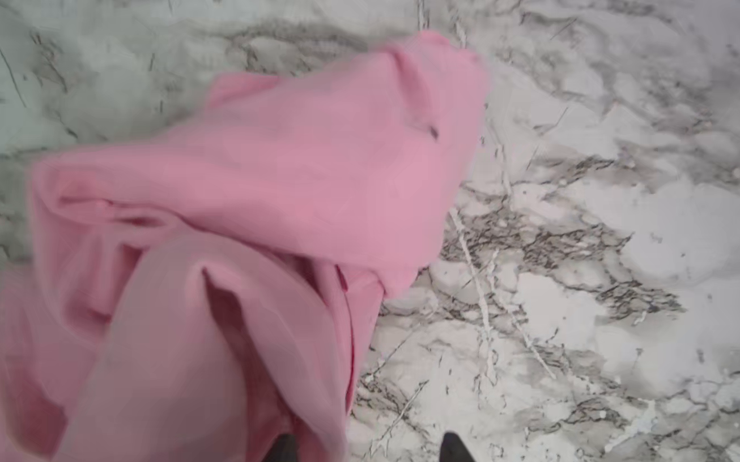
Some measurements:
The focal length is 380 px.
### Using depth, how far is the spot at column 70, row 3 from the spot at column 536, row 219 (centimeters)?
31.4

### Report the point-to-point distance between the spot at column 263, row 45 and the spot at column 535, row 204. Report lengths in centimeters.
20.5

### Pick the nearer of the spot at column 707, row 119 and the spot at column 263, row 45.
spot at column 263, row 45

